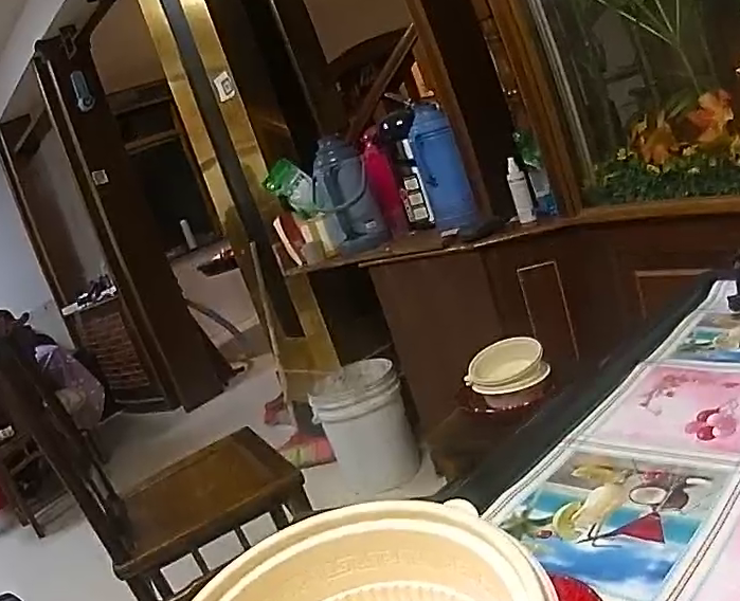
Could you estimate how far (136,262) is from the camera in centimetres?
380.3

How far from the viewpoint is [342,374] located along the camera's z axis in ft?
7.248

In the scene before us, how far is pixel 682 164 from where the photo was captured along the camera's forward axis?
136.3 centimetres

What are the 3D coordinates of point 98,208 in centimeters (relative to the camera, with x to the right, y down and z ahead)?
(-160.6, -62.5, 369.2)

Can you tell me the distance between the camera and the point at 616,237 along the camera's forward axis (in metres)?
1.500

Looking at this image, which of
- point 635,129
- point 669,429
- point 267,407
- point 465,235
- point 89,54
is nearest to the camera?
point 669,429

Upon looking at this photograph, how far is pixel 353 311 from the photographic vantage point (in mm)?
2344

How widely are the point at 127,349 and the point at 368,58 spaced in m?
3.000

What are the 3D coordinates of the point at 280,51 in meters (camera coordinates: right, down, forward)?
(-0.326, -0.951, 2.306)

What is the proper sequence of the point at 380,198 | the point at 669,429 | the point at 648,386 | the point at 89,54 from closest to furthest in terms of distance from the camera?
the point at 669,429 → the point at 648,386 → the point at 380,198 → the point at 89,54

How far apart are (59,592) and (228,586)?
7.813 ft

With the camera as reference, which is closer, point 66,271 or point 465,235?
point 465,235

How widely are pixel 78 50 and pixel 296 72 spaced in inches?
83.74

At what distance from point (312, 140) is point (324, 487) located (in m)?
1.258

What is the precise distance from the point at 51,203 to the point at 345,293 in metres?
3.720

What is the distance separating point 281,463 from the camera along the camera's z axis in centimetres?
128.0

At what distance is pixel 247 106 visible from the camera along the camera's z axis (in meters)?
2.191

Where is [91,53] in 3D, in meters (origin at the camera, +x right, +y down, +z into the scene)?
(-1.692, -1.655, 3.646)

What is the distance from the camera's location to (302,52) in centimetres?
232.6

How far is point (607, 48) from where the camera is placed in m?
1.418

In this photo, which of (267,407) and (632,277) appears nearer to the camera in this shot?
(632,277)

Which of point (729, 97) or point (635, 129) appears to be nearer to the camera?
point (729, 97)

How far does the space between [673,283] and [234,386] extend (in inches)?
120.84
